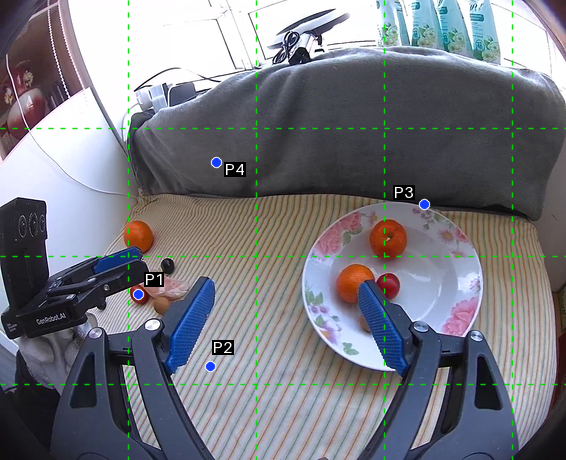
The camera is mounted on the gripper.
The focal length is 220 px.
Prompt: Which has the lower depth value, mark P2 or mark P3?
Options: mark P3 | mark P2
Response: mark P2

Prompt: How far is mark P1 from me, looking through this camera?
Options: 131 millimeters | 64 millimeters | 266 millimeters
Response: 266 millimeters

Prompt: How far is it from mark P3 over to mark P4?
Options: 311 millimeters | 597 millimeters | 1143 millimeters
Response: 311 millimeters

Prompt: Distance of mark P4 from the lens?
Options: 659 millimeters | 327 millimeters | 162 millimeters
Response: 327 millimeters

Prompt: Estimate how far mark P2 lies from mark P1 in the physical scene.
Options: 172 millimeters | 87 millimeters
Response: 172 millimeters

